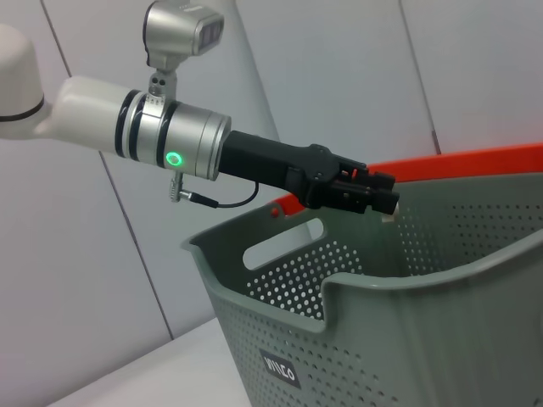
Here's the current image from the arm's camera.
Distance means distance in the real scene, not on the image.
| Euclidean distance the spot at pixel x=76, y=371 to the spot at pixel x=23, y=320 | 0.114 m. |
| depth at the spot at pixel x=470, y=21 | 0.464 m. |
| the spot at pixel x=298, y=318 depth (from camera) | 0.332 m. |
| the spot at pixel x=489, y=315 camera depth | 0.240 m. |
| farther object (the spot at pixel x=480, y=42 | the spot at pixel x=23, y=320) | The spot at pixel x=23, y=320. |
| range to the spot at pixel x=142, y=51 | 0.819 m. |
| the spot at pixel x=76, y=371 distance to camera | 0.801 m. |
